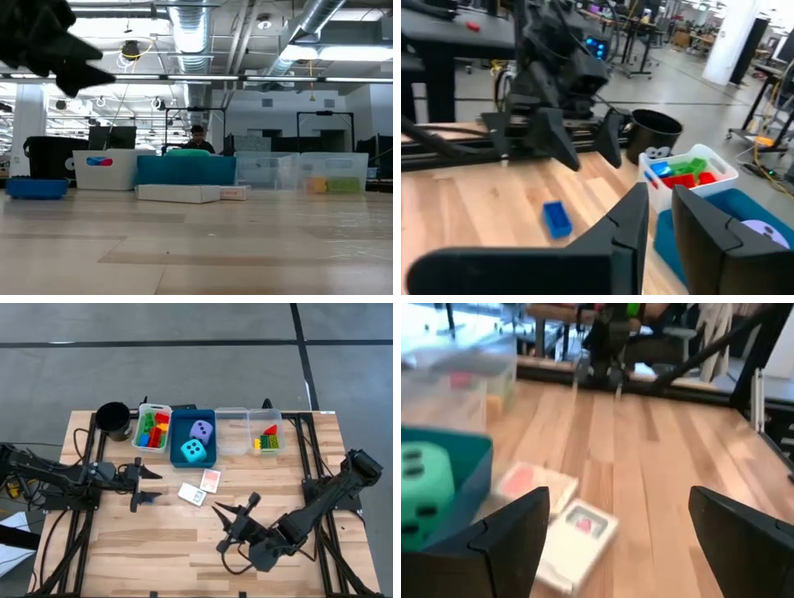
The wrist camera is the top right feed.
The gripper tips — how far from the loose blue brick at (556, 217)?
39.6 centimetres
